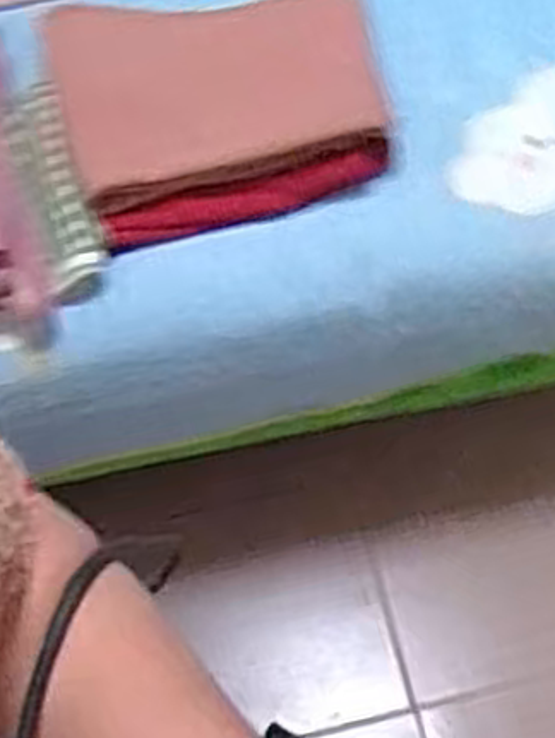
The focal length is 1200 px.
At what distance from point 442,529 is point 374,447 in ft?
0.420

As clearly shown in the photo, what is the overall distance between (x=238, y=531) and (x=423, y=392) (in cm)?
35.6

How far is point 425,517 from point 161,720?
1091mm

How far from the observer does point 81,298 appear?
1043 millimetres

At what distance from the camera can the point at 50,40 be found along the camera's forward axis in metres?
1.154

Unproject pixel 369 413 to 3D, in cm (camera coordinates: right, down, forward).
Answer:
(9.4, 4.6, 122.3)

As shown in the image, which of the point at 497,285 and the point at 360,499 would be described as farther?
the point at 360,499

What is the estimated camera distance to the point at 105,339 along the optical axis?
1.069m

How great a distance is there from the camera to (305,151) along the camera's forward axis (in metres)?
1.040

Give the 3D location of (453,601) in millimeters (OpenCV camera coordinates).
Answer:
(205, 271, 1387)

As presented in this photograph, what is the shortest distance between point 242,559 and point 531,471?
1.194 ft

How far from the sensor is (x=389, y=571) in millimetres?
1412

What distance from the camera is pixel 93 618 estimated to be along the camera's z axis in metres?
0.376

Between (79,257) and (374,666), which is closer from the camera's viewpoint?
(79,257)

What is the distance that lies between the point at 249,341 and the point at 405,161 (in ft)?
0.720

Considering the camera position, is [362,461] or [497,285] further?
[362,461]

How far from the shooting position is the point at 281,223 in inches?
42.26

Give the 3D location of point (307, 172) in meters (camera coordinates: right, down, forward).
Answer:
(0.027, -0.172, 1.053)

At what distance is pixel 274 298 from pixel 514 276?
0.215 meters

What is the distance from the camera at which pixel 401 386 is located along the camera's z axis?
1.180 m

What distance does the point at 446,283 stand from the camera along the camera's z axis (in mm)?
1063
